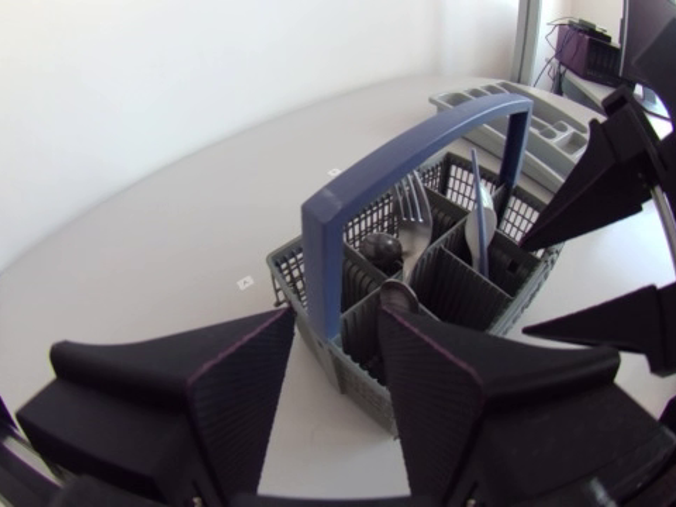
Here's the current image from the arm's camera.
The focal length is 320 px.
how far apart pixel x=513, y=193 and the organizer at pixel x=548, y=133
[A] 24.0 inches
[B] 14.7 inches
[B]
Work out whether pixel x=164, y=72 or the basket at pixel x=440, y=289 is the more distant one.
[A] pixel x=164, y=72
[B] the basket at pixel x=440, y=289
[A]
How far away from the viewer does pixel x=568, y=114 sit?
[A] 20.6 inches
[B] 43.4 inches
[A]
